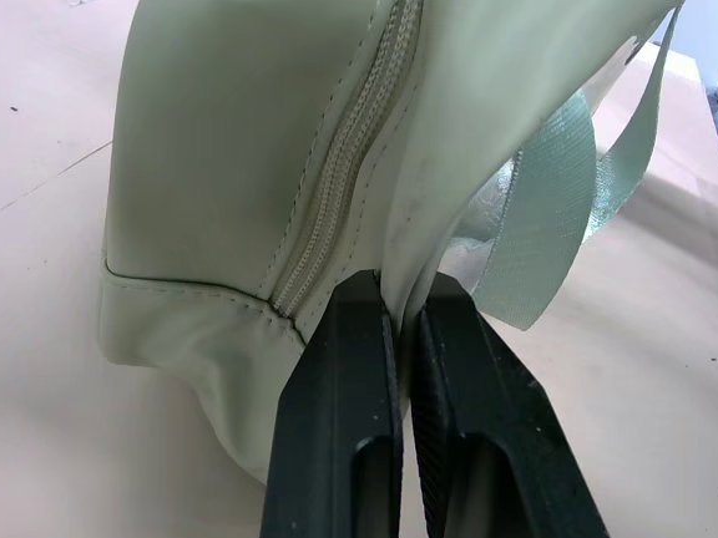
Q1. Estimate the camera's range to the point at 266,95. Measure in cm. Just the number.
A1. 9

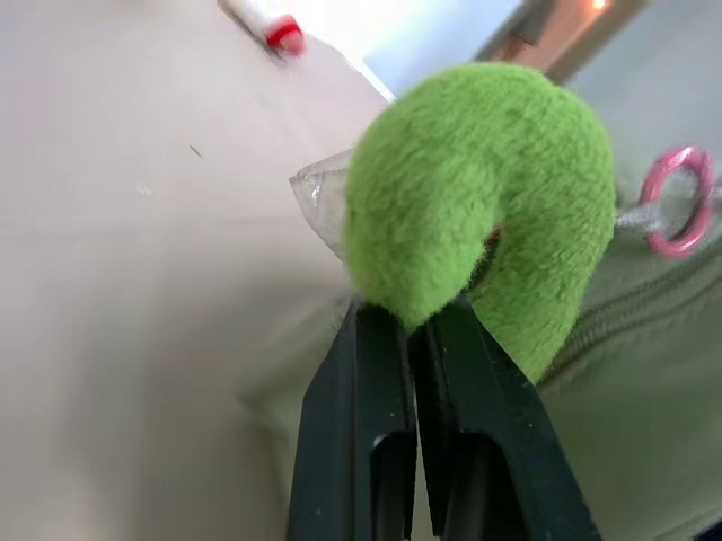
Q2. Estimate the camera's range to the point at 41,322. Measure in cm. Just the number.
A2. 15

